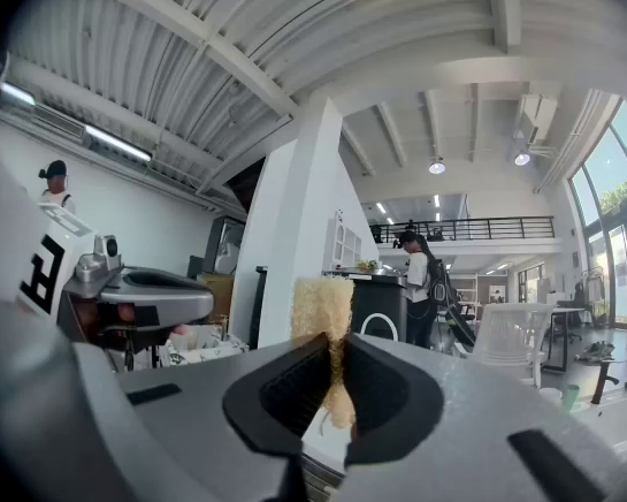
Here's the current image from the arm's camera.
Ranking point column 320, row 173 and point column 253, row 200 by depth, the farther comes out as point column 253, row 200.
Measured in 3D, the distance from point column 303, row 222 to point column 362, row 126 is 5.7 m.
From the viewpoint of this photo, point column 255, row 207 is 1.8 m away.
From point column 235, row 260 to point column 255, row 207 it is 1.1 m.
